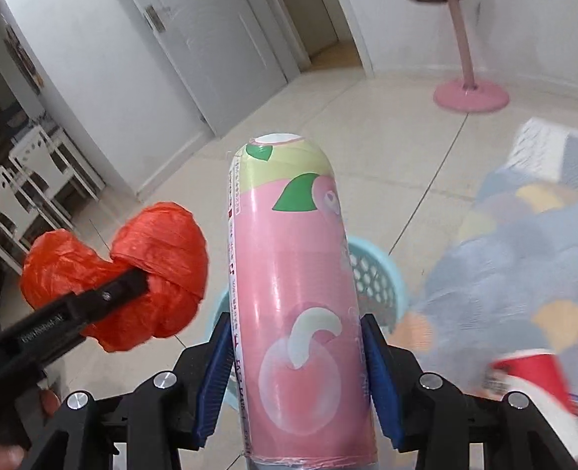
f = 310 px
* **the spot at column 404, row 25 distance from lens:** 4.2 feet
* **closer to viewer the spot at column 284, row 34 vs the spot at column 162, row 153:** the spot at column 162, row 153
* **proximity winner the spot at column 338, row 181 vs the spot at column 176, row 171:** the spot at column 338, row 181
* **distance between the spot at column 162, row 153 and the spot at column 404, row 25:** 5.3 feet
